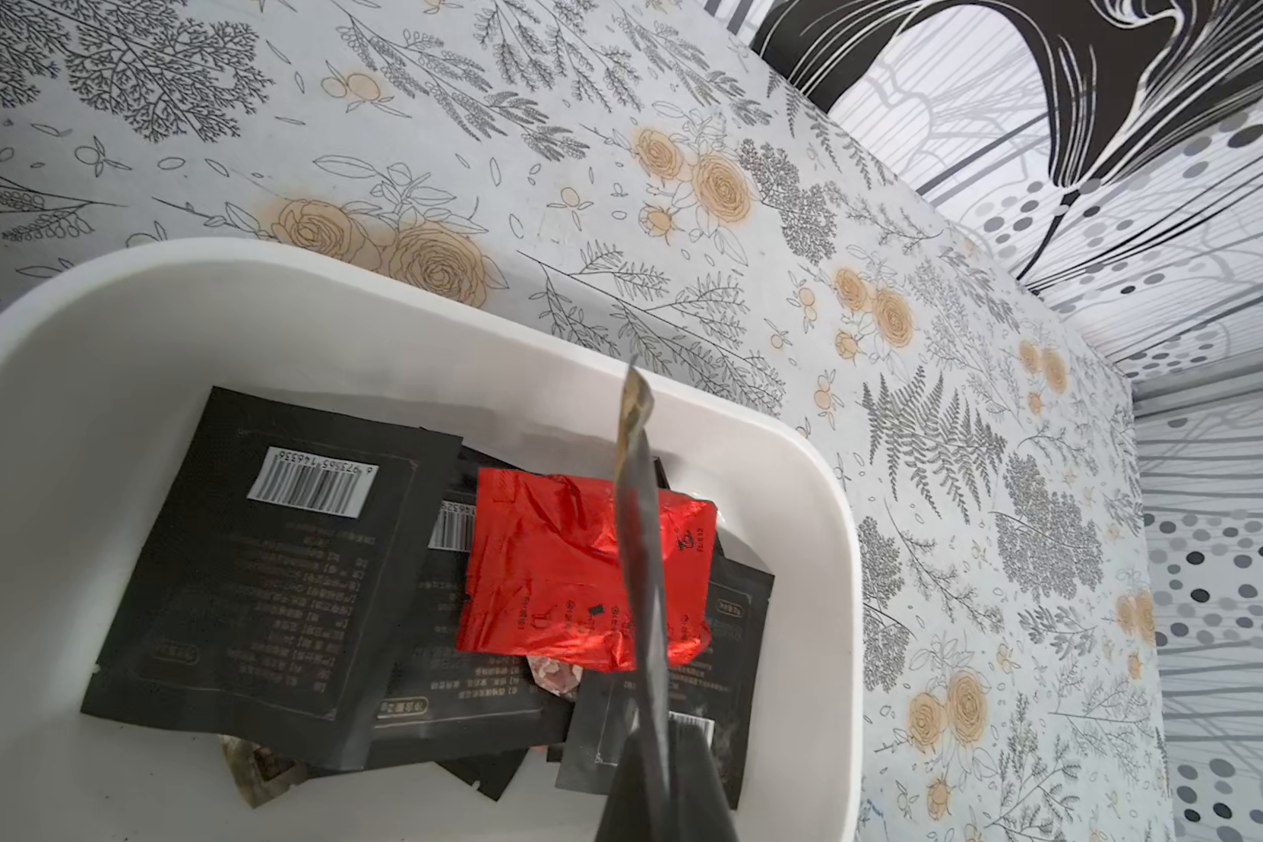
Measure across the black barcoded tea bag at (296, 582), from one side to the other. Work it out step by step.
Actual size ~ 7.7 cm
Opposite edges: (148, 538), (403, 614)
Size in the image = sqrt((403 - 148)**2 + (614 - 538)**2) = 266 px
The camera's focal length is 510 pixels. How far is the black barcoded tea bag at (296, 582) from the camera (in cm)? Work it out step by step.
Depth = focal length * actual size / size in the image = 510 * 7.7 / 266 = 14.8 cm
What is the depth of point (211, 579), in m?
0.14
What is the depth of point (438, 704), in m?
0.16
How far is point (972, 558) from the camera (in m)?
0.34
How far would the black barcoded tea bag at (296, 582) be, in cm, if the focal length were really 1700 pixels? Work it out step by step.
Depth = focal length * actual size / size in the image = 1700 * 7.7 / 266 = 49.2 cm
